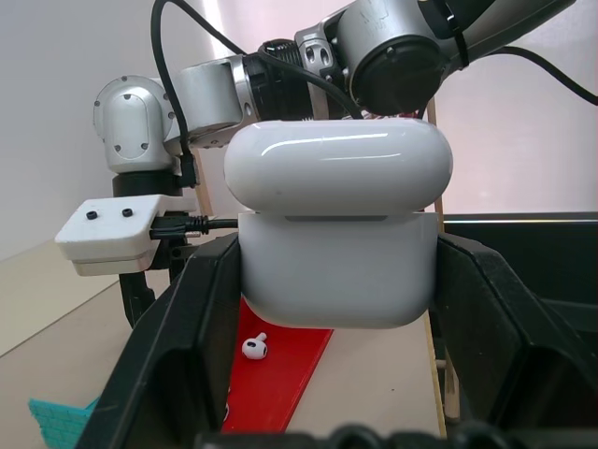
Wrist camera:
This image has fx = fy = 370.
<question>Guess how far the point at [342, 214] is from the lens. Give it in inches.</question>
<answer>3.3 in.</answer>
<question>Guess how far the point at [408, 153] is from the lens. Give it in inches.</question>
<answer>2.9 in.</answer>
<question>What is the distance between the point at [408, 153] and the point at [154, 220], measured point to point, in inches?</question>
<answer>6.8 in.</answer>
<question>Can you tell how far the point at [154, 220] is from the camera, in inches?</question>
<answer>8.3 in.</answer>
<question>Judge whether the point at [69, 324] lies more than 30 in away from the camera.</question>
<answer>No.</answer>
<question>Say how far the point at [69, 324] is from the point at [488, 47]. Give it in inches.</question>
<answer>17.4 in.</answer>
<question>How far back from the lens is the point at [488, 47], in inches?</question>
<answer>9.6 in.</answer>
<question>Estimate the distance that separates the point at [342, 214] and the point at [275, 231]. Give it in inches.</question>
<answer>0.7 in.</answer>
